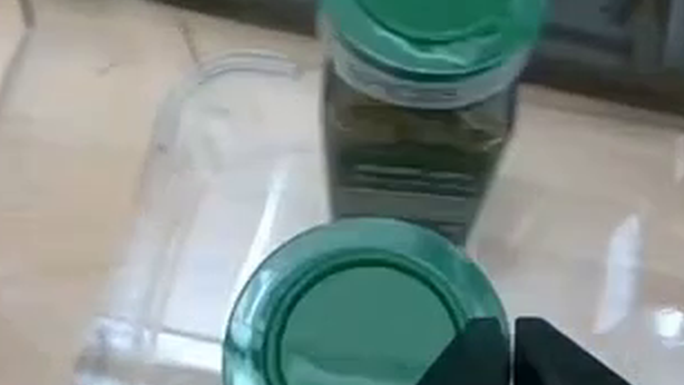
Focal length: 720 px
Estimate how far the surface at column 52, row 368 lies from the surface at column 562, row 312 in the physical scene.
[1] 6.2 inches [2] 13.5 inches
[1]

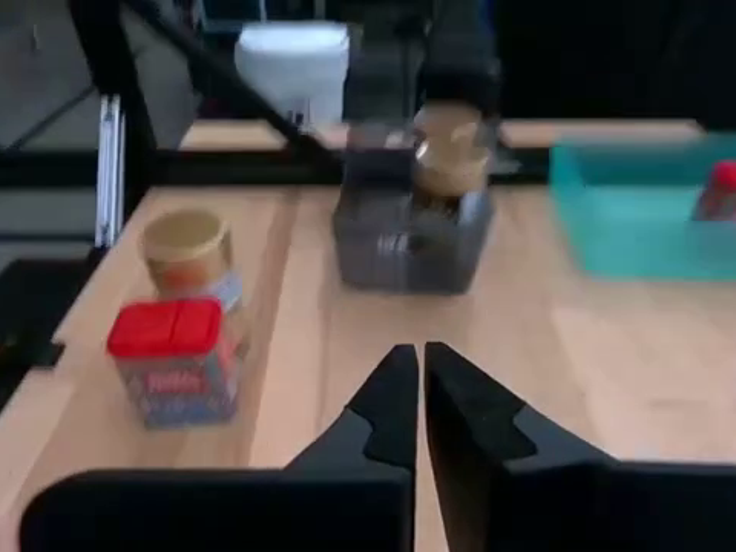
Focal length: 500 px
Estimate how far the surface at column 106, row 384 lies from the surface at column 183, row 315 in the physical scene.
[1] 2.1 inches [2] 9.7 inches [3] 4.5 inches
[3]

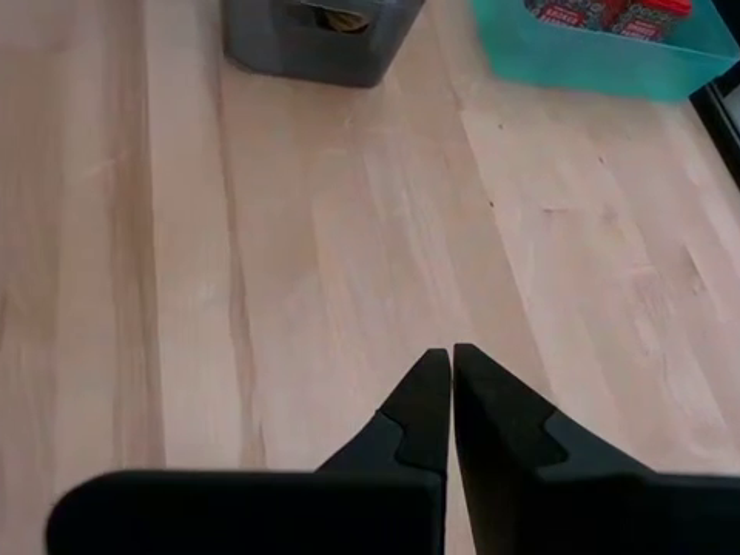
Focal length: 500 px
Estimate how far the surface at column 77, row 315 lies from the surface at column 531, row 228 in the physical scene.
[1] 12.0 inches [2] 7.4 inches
[1]

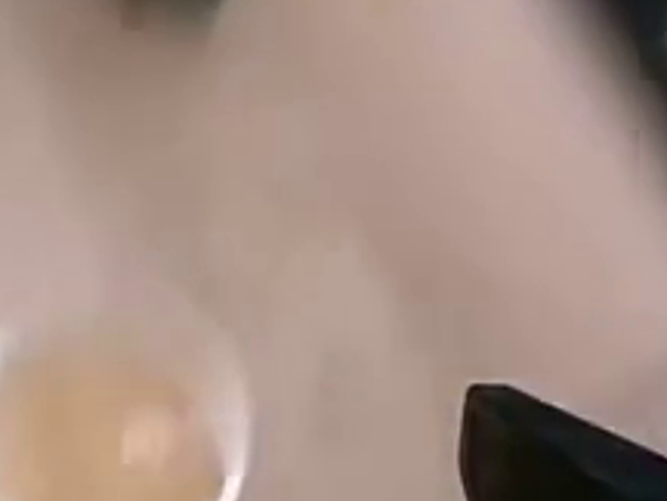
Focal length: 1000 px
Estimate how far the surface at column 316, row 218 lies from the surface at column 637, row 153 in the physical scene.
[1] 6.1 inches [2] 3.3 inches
[1]

